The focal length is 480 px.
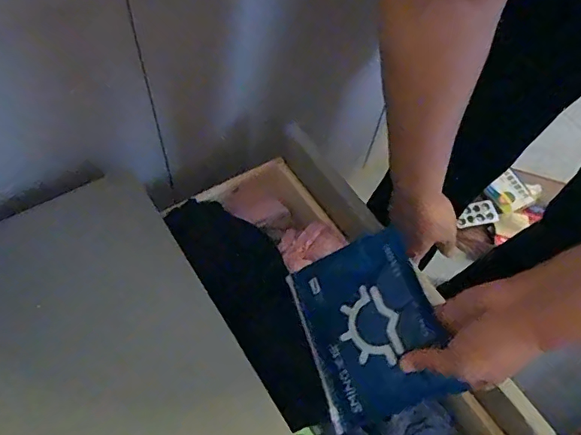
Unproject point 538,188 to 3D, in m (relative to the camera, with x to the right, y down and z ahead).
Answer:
(0.552, -0.063, 1.089)

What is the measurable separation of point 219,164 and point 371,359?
1.207 ft

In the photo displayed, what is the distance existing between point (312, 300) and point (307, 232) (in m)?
0.125

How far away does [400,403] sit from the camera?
42.1 centimetres

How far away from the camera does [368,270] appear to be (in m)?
0.451

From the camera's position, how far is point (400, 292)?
43.4 centimetres

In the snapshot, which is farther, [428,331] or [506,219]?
[506,219]

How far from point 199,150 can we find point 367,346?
350 millimetres

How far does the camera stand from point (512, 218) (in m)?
1.078

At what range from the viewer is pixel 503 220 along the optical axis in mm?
1080

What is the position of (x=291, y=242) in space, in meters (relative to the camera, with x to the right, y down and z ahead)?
(0.001, 0.030, 0.582)

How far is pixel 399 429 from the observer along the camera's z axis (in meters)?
0.483

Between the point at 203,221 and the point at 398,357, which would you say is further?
the point at 203,221

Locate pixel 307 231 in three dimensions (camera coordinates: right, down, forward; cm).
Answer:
(2.0, 1.6, 57.5)

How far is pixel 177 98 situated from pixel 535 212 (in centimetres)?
86.4

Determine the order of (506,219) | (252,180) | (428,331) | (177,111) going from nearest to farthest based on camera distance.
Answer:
(428,331)
(177,111)
(252,180)
(506,219)

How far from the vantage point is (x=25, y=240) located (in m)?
0.492

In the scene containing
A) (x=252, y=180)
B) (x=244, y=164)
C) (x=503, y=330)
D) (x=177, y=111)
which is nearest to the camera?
(x=503, y=330)

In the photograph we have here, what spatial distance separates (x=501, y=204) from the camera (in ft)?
3.569

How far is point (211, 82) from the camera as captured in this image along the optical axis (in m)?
0.570

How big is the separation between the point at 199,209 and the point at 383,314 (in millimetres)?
278

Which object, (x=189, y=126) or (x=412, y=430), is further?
(x=189, y=126)

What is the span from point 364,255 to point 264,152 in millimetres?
319
